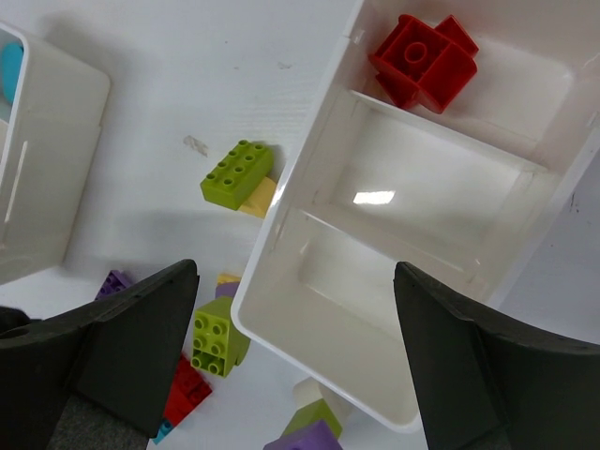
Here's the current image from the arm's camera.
**Question:** Q: lateral offset of the lime green brick at column 247, row 164 from the end effector's fingertips. Report lengths in centimeters.
**Answer:** About 4.6 cm to the left, I think.

**Question:** How far forward is the lime green brick at column 247, row 164, measured from the fingertips along where the gripper points in centimeters?
**Answer:** Estimated 15.1 cm.

